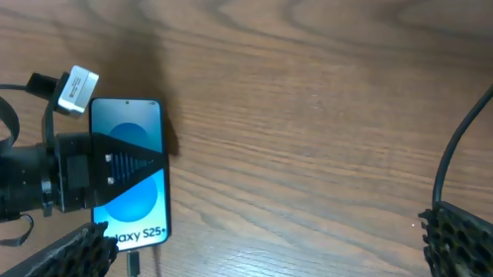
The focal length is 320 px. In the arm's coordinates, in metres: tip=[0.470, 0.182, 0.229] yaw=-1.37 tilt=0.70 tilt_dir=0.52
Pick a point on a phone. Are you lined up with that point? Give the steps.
Phone: at (126, 119)
Going straight down, the gripper lands at: (315, 212)
Gap right in the image ~ -0.188 m
Gap up in the image ~ 0.092 m
Image right, in the arm's axes = (cos(yaw), sin(yaw)) = (cos(-1.37), sin(-1.37)) = (0.199, -0.980)
Image up, in the arm's axes = (-sin(yaw), cos(yaw)) = (0.980, 0.199)
Move = gap right * image right + gap up * image up = -0.188 * (0.199, -0.980) + 0.092 * (0.980, 0.199) = (0.053, 0.203) m
New position = tip + move = (0.470, 0.182) + (0.053, 0.203) = (0.523, 0.385) m
Length of the move = sqrt(0.053**2 + 0.203**2) = 0.210 m
Lined up (within 0.02 m)? 0.210 >= 0.02, so no
